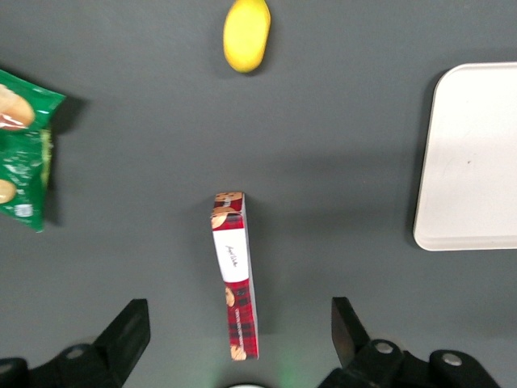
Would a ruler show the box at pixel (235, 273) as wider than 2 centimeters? yes
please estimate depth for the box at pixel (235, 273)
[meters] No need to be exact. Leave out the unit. 0.39
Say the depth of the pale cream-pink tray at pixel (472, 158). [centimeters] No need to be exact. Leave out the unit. 42
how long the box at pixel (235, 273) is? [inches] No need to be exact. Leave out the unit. 9
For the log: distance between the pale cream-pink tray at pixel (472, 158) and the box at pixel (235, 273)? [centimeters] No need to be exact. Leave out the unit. 35
